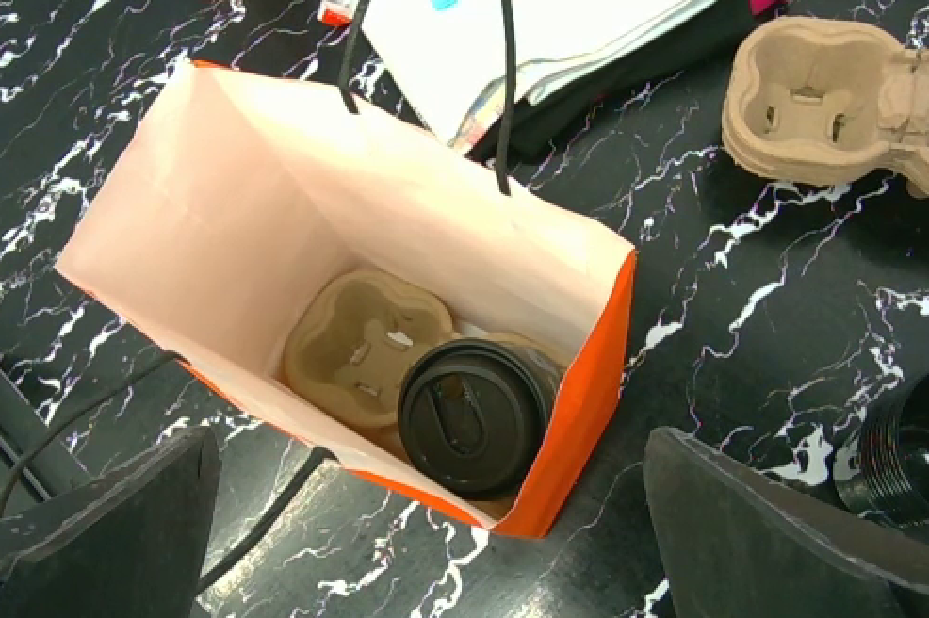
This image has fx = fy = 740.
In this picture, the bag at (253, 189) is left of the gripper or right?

left

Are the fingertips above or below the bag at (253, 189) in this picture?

below

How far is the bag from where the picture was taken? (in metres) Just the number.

0.385

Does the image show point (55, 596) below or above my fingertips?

below

